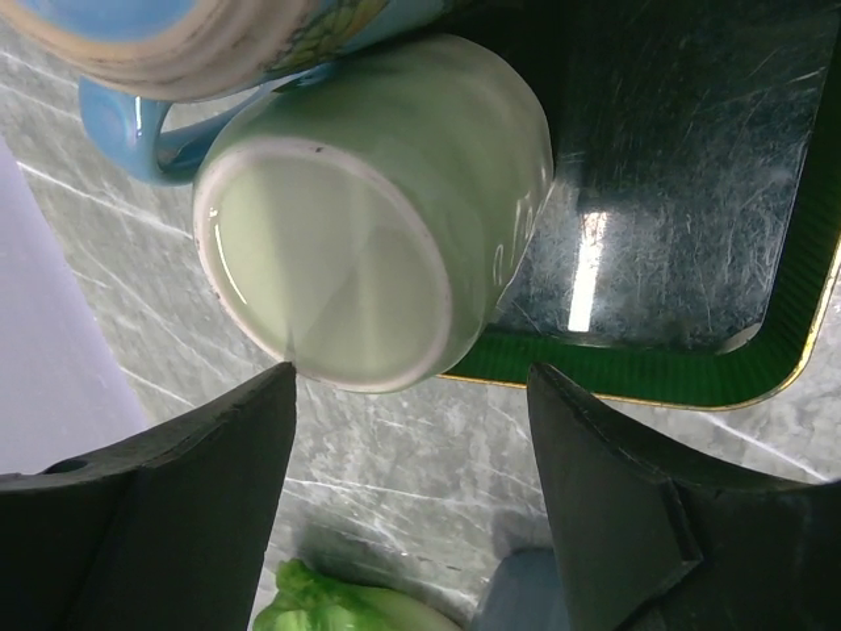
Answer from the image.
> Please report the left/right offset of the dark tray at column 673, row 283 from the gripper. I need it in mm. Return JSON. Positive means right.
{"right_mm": 94}
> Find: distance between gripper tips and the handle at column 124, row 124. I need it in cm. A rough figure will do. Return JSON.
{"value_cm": 9}
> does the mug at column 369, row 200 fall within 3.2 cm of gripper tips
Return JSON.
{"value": false}
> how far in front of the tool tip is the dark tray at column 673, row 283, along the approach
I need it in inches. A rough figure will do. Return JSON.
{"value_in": 2}
